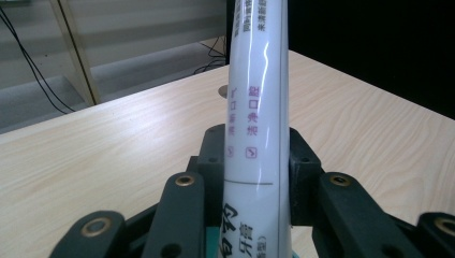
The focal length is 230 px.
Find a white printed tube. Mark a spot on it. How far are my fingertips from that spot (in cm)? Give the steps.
Where the fingertips would meet: at (247, 144), depth ~ 11.4 cm
White printed tube: at (254, 230), depth ~ 7.3 cm
Ahead = object depth - fingertip depth = 7.3 - 11.4 = -4.1 cm
Right of the fingertips ~ -0.1 cm
Down from the fingertips ~ 2.4 cm
Straight-line distance = sqrt(ahead**2 + right**2 + down**2) = sqrt((-4.1)**2 + (-0.1)**2 + 2.4**2) = 4.8 cm
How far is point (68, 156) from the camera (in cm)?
26.5
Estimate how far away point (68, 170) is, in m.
0.251
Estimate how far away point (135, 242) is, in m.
0.063
